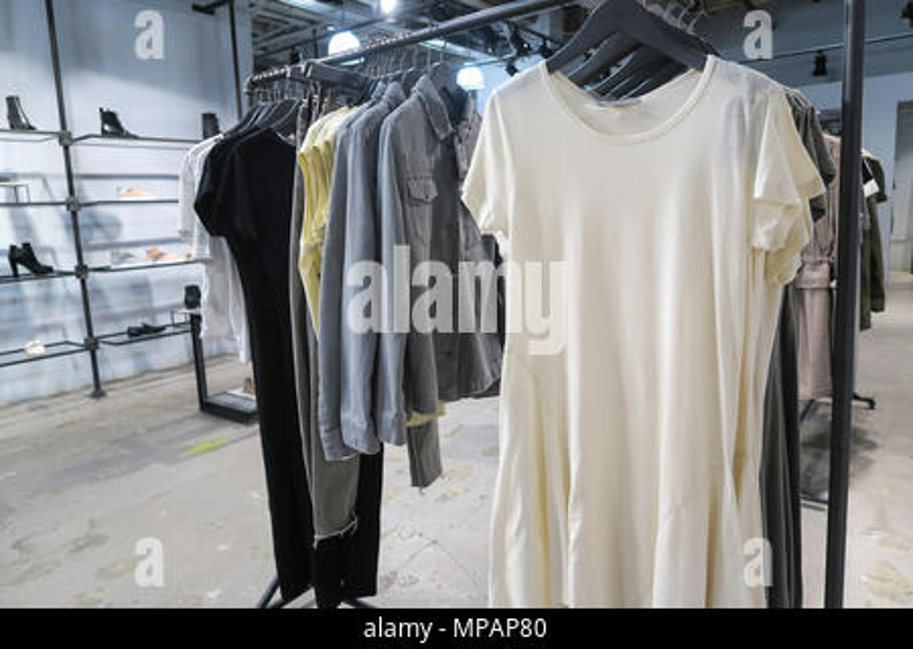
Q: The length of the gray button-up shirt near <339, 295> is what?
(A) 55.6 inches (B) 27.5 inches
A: (B) 27.5 inches
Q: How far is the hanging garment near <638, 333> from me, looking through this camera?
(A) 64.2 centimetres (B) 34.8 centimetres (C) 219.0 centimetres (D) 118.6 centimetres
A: (D) 118.6 centimetres
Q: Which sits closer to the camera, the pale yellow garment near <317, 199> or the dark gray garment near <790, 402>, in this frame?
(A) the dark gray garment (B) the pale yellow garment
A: (A) the dark gray garment
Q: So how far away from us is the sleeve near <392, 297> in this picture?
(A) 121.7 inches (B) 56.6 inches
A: (B) 56.6 inches
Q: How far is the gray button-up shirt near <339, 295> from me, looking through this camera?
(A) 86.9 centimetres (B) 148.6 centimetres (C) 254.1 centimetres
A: (B) 148.6 centimetres
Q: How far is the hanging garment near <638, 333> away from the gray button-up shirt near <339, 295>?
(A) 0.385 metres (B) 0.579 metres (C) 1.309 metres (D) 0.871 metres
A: (B) 0.579 metres
